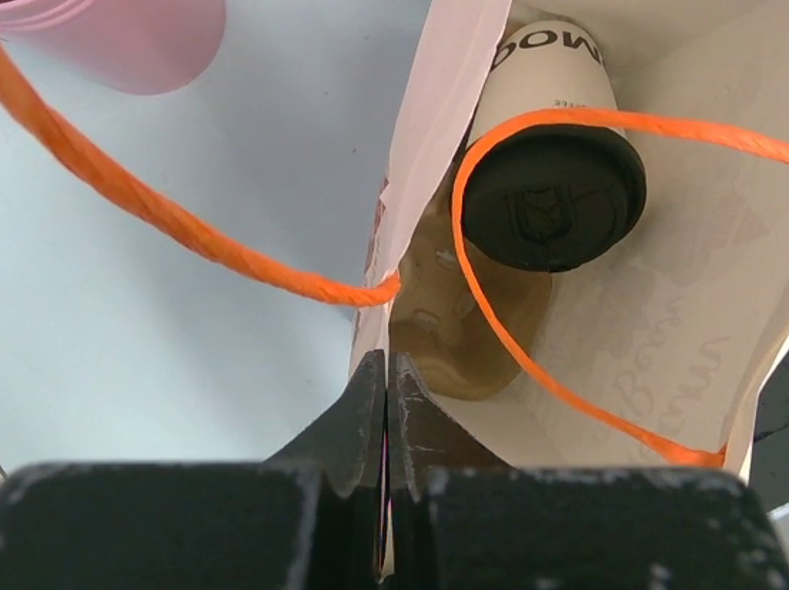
Does reaching the white cup near <550, 70> mean moving the hand left or right? Answer in a sentence. -> The lateral correction needed for the white cup near <550, 70> is to the right.
how far do the fingers have to go forward to get to the white cup near <550, 70>
Give it in mm. Answer in a sentence. -> Measured along the approach axis, the fingertips are short of the white cup near <550, 70> by 175 mm.
